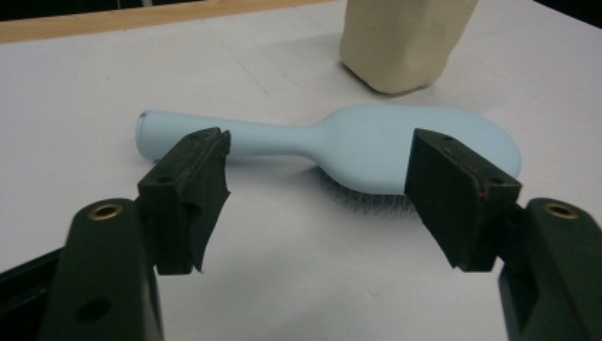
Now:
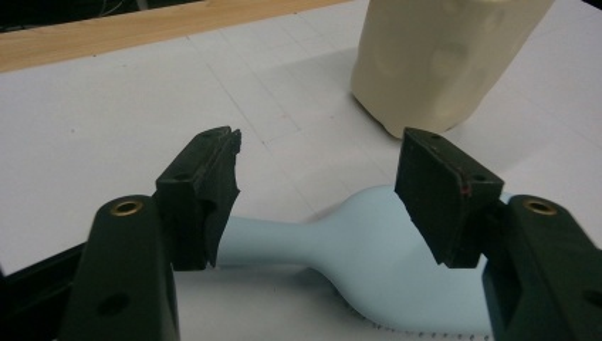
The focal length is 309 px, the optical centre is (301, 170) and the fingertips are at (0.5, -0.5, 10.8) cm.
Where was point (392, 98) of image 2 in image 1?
[372, 55]
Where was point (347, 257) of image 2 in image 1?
[331, 145]
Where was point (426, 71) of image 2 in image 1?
[396, 24]
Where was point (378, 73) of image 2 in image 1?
[360, 35]
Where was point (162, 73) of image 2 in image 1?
[181, 43]
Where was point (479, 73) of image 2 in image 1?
[438, 26]
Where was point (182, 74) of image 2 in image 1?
[198, 45]
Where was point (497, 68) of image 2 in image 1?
[455, 26]
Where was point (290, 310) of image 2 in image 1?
[288, 199]
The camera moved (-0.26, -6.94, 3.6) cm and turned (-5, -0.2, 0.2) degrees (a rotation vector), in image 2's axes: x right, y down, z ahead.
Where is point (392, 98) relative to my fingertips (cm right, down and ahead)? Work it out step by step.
Same point in image 1: (372, 55)
Lens distortion: small
Without the rotation = (372, 55) rotated by (5, 0.2, -0.2) degrees = (375, 23)
Parallax in y = 23 - 98 = -75 px
Pixels from centre = 23 - 170 = -147 px
Depth = (focal length * move down - pixels from centre * move ahead) / parallax = (309 * (-6.94) - (-147) * 3.6) / (-75) = (-2144.46 - (-529.2)) / (-75) = -1615.26 / (-75) = 21.5 cm
Right of the camera = (x - centre x) * depth / focal length = (392 - 301) * 21.5 / 309 = 6.3 cm
Down from the camera = (y - centre y) * depth / focal length = (98 - 170) * 21.5 / 309 = -5.0 cm
From the fingertips = (right, down, depth) - fingertips = (6.3, -5.0, 21.5) - (0.5, -0.5, 10.8) = (5.8, -4.5, 10.7) cm
Between the fingers? no
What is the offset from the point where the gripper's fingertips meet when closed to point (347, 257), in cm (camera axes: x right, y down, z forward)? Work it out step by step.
Same point in image 1: (331, 145)
Lens distortion: small
Without the rotation = (331, 145) rotated by (5, 0.2, -0.2) degrees = (332, 117)
Parallax in y = 117 - 257 = -140 px
Pixels from centre = 117 - 170 = -53 px
Depth = (focal length * move down - pixels from centre * move ahead) / parallax = (309 * (-6.94) - (-53) * 3.6) / (-140) = (-2144.46 - (-190.8)) / (-140) = -1953.66 / (-140) = 14.0 cm
Right of the camera = (x - centre x) * depth / focal length = (347 - 301) * 14.0 / 309 = 2.1 cm
Down from the camera = (y - centre y) * depth / focal length = (257 - 170) * 14.0 / 309 = 3.9 cm
From the fingertips = (right, down, depth) - fingertips = (2.1, 3.9, 14.0) - (0.5, -0.5, 10.8) = (1.6, 4.4, 3.2) cm
Between the fingers? no
